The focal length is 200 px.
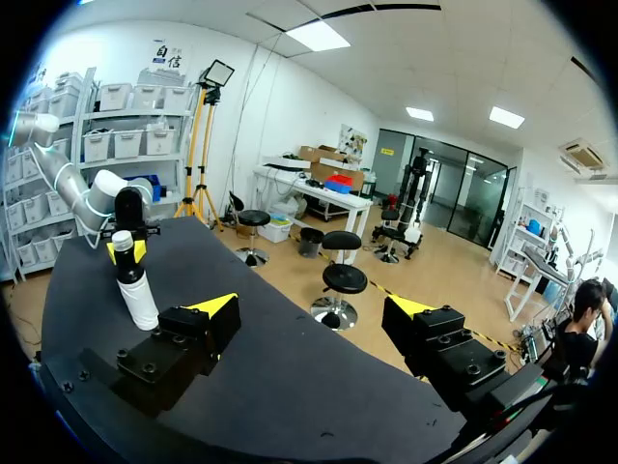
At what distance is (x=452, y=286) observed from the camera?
210.0cm

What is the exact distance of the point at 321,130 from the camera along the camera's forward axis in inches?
136.52

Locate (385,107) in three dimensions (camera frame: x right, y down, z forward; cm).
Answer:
(164.8, -274.1, 385.8)

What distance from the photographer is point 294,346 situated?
1.131 ft

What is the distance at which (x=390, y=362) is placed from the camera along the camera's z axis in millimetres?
1084

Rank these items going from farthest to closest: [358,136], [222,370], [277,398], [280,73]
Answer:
[358,136], [280,73], [222,370], [277,398]

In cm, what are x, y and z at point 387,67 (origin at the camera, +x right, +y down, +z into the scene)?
(101.8, -220.6, 200.9)

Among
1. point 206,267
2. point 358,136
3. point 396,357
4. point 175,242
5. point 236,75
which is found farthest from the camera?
point 358,136

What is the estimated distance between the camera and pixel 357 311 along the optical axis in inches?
61.06

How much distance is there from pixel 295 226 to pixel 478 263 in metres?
3.527

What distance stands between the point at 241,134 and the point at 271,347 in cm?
265.2

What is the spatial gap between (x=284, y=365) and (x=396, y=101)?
4349 mm

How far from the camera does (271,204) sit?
3.138 meters

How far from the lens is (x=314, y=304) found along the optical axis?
1514mm

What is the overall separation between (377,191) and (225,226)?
4.329 meters

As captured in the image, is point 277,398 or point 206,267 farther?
point 206,267

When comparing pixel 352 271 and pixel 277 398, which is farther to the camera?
pixel 352 271

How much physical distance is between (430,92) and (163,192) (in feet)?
12.624

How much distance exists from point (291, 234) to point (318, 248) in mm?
609

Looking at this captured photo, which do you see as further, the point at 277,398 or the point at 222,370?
the point at 222,370

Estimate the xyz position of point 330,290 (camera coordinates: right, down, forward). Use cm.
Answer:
(15.4, 56.1, 176.5)

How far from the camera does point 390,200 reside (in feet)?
16.800

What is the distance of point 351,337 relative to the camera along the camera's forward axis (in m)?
1.276
